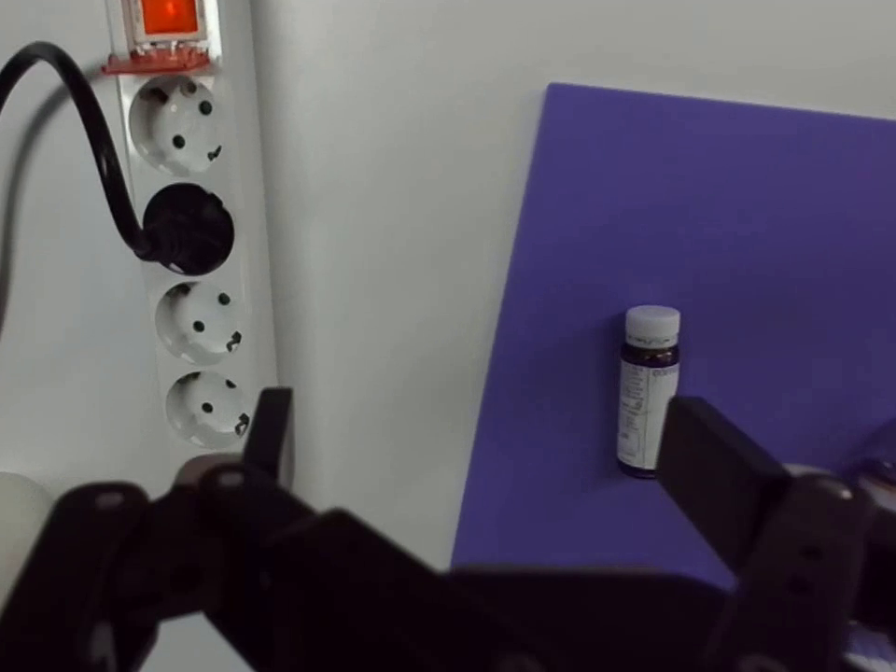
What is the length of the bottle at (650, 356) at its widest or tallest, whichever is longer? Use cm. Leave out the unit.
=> 8.3
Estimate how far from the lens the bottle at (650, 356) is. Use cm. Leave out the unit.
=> 30.0
